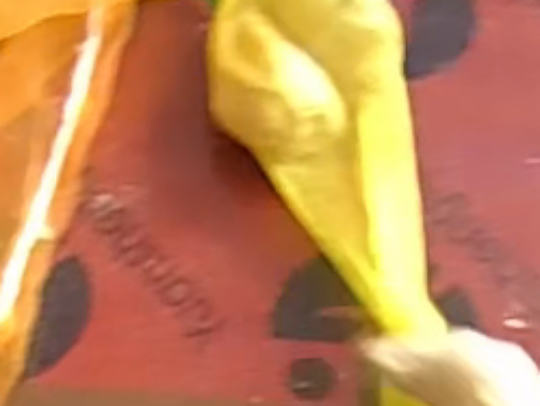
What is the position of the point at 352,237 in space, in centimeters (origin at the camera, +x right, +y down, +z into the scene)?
(2.8, 1.2, 44.1)

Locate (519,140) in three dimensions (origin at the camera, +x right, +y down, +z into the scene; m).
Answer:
(0.093, -0.023, 0.488)

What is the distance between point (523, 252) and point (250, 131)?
108mm

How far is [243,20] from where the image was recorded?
480 millimetres

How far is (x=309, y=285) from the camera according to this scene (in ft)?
1.450

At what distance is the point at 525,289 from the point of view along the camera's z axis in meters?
0.451

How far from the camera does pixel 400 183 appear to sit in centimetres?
43.6

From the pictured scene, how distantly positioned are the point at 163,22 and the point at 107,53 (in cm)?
3.9

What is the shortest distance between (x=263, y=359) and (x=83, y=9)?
15.8cm

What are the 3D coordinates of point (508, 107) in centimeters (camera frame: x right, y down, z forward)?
(9.0, -3.6, 49.3)

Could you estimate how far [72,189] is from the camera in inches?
18.17

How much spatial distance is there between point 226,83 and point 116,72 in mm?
47

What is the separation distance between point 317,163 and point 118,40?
0.315ft

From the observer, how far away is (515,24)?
0.510 meters

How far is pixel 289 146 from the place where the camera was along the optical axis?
452mm

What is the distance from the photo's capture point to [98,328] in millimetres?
433

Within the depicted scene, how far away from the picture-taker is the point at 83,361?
0.428m
